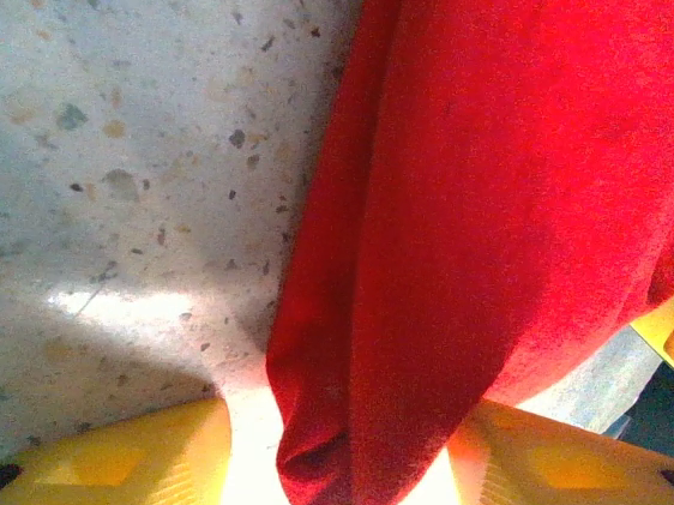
Looking at the red t-shirt seen at (511, 203) and the point at (163, 157), what sits nearer the lens is the point at (163, 157).
In the comparison between the point at (355, 149) and the desk seen at (79, 154), the closer to the camera is the desk seen at (79, 154).
The point at (659, 95) appears at a camera distance of 10.1 centimeters.
